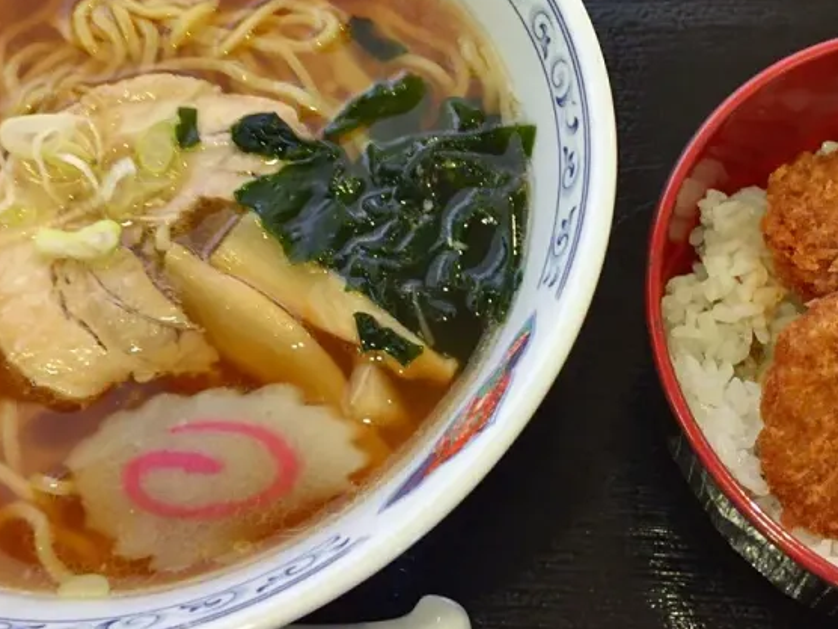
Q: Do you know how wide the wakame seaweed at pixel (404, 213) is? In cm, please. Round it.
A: 7cm
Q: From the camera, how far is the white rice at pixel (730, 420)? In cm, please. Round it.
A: 33cm
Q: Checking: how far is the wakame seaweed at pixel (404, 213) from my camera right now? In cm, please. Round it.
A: 33cm
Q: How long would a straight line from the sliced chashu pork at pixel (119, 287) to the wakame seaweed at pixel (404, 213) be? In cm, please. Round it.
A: 6cm
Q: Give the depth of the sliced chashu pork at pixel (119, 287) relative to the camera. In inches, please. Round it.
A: 13in
